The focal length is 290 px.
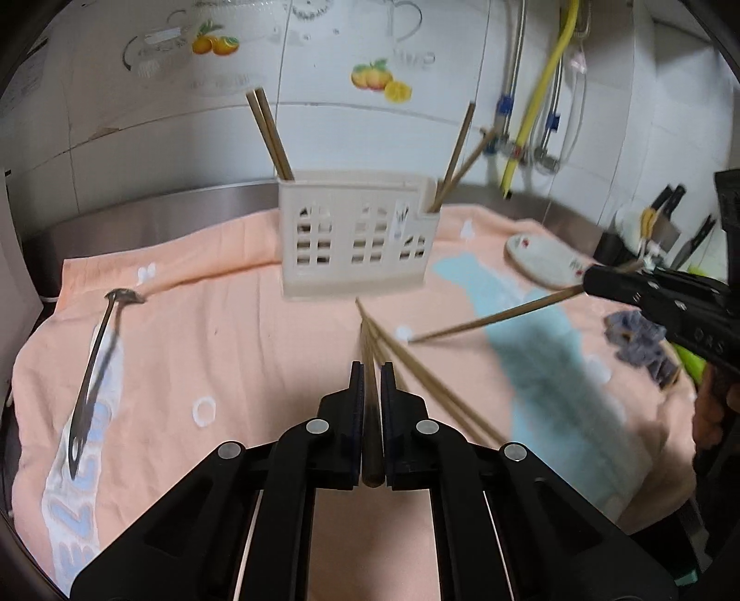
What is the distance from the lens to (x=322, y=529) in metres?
0.141

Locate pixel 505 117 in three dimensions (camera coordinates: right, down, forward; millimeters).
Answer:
(239, -327, 395)

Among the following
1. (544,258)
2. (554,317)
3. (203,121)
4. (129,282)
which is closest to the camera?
(203,121)

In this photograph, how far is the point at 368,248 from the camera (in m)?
0.317

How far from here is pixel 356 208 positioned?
0.281m

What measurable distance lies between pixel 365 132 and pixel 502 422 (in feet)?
1.349

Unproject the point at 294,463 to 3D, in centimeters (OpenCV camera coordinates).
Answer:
(-2.0, 4.2, 6.3)

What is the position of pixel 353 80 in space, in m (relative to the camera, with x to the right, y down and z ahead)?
(-0.028, -0.306, 0.313)

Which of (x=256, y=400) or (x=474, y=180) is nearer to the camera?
(x=256, y=400)

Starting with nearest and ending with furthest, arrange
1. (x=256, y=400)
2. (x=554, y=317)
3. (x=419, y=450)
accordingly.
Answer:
(x=419, y=450)
(x=256, y=400)
(x=554, y=317)

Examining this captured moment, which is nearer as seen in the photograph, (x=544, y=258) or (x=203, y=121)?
(x=203, y=121)

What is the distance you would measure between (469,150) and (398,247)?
285 mm

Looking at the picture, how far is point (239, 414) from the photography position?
0.201 meters

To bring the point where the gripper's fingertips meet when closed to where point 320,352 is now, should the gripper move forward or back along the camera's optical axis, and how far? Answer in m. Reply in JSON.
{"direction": "forward", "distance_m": 0.140}

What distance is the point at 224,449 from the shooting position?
65mm

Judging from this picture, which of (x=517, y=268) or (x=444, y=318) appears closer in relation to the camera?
(x=444, y=318)

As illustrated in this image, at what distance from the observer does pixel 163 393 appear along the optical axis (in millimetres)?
195

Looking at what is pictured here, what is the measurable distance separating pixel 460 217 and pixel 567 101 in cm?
45.0

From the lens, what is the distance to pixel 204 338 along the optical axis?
0.840 feet

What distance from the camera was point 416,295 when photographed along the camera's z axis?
374 mm

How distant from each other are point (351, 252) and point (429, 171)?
251 mm

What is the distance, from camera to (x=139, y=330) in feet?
0.790

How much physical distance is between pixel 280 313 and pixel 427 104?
0.383 metres

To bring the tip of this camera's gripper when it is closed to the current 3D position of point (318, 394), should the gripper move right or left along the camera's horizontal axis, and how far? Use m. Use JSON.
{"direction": "left", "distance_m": 0.047}

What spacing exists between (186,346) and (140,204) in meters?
0.214

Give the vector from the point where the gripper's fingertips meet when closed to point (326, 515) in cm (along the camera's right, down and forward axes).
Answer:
(-3.1, 11.2, 2.0)

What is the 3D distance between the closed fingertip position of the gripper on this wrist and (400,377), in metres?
0.137
